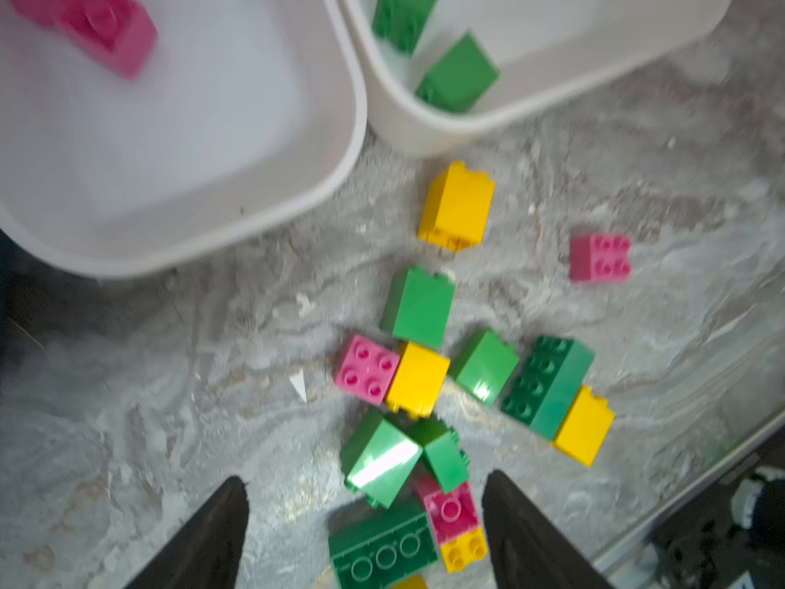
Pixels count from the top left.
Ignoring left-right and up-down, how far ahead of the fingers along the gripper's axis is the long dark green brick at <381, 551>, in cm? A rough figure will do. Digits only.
6
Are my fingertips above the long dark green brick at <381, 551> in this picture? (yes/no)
Yes
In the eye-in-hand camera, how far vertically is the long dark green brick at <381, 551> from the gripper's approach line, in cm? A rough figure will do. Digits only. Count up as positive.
-14
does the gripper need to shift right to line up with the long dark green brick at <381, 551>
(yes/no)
Yes
